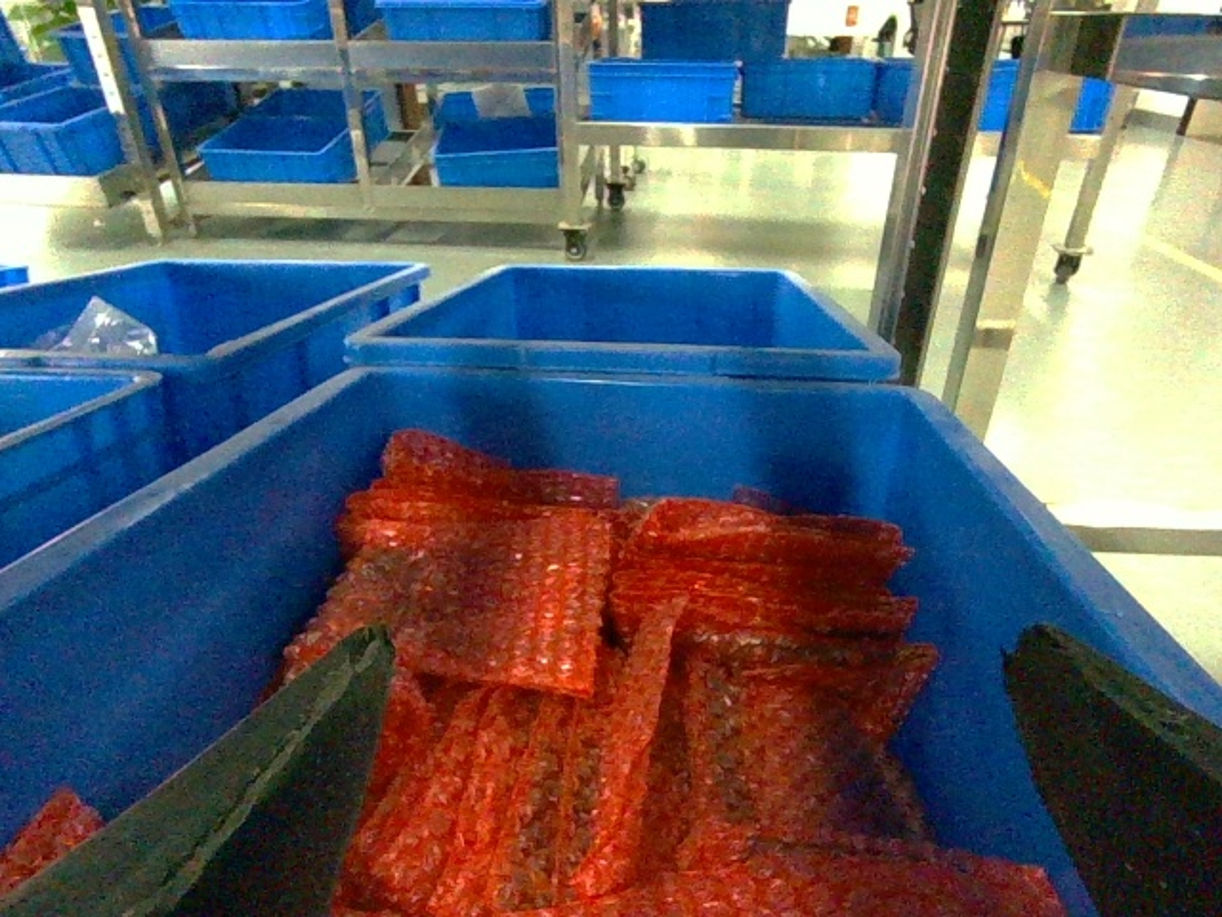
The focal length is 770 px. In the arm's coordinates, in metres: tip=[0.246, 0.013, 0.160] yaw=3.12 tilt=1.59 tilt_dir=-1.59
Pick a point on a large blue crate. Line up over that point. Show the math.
Large blue crate: pixel (83, 434)
Going straight down, the gripper lands: below the image
Error right in the image ≈ -0.303 m
Error up in the image ≈ 0.280 m
Image right, in the arm's axes = (cos(yaw), sin(yaw)) = (cos(3.12), sin(3.12)) = (-1.000, 0.022)
Image up, in the arm's axes = (-sin(yaw), cos(yaw)) = (-0.022, -1.000)
Move = error right × image right + error up × image up = -0.303 × (-1.000, 0.022) + 0.280 × (-0.022, -1.000) = (0.297, -0.287) m
New position = tip + move = (0.246, 0.013) + (0.297, -0.287) = (0.543, -0.274) m
Length of the move = √(0.297² + (-0.287)²) = 0.413 m
Lined up before moving (within 0.02 m)? 0.413 ≥ 0.02, so no
